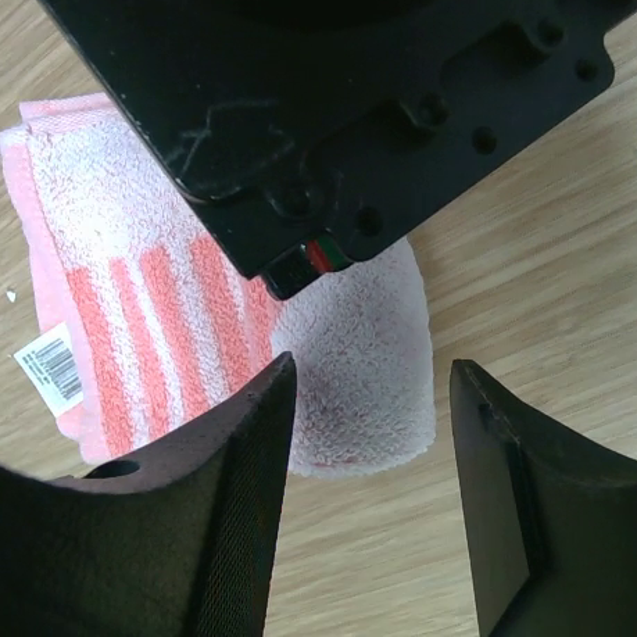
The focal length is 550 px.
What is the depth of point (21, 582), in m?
0.040
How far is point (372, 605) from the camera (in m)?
0.213
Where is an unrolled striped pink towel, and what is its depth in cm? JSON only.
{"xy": [171, 332], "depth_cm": 19.6}
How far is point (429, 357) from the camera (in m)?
0.173
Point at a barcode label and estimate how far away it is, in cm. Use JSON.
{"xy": [47, 362], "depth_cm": 21.7}
